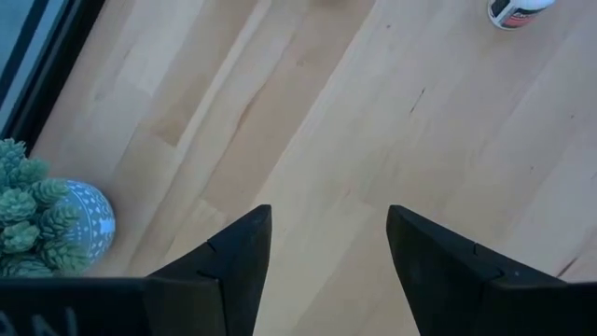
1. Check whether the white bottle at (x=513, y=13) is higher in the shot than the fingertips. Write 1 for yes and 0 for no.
1.
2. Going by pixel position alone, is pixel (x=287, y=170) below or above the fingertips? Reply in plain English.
Pixel (x=287, y=170) appears above the fingertips in the picture.
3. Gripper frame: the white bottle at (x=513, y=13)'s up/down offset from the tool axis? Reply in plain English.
For the arm to point straight at the white bottle at (x=513, y=13), its up/down shift in the gripper's own frame is 8.7 centimetres up.
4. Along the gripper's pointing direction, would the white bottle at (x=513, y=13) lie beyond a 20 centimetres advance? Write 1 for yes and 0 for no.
0
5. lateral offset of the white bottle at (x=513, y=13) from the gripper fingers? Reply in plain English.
I need to move sideways to line up with the white bottle at (x=513, y=13), and the move is 13.8 centimetres to the right.
